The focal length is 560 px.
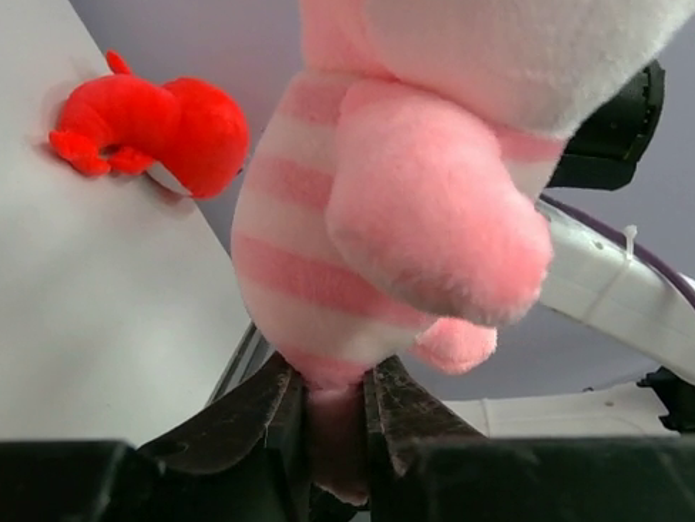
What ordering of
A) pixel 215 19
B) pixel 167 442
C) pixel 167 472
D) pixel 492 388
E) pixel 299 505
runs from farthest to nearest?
pixel 492 388, pixel 215 19, pixel 299 505, pixel 167 442, pixel 167 472

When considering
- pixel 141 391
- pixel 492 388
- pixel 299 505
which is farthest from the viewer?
pixel 492 388

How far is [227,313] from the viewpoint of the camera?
22.97 inches

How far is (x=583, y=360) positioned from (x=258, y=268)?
0.70 m

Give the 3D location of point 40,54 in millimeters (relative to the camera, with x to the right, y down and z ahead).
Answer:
(-258, -173, 477)

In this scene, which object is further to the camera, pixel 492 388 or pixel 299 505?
pixel 492 388

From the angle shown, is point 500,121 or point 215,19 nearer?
point 500,121

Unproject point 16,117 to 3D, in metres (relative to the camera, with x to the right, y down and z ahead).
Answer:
(-0.243, -0.105, 0.416)

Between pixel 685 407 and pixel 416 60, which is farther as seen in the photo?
pixel 685 407

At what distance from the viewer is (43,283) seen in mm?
371

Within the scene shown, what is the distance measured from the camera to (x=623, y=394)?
39.9cm

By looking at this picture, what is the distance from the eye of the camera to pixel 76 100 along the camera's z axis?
45.4 centimetres

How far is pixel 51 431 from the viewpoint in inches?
12.86

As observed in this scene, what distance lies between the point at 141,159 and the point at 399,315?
447mm

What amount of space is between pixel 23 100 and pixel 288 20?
28.4 centimetres

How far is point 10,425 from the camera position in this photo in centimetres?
30.5

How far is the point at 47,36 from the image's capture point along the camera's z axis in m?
0.50

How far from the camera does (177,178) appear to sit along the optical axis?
0.53 metres

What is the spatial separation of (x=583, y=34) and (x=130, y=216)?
0.47 m

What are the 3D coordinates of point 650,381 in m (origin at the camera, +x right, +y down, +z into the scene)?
(0.223, 0.089, 0.400)

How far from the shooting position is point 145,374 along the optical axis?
0.42m

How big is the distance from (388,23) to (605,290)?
28.6 centimetres
